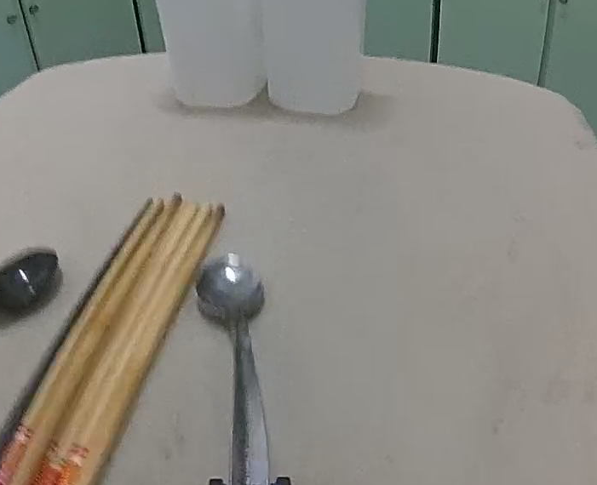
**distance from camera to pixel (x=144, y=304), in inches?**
8.3 in.

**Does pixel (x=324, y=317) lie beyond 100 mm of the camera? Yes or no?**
Yes.

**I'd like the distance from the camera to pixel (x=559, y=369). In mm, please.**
189 mm.

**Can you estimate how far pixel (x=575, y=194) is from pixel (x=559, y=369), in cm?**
15.5 cm.

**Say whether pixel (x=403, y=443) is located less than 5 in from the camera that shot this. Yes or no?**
No.

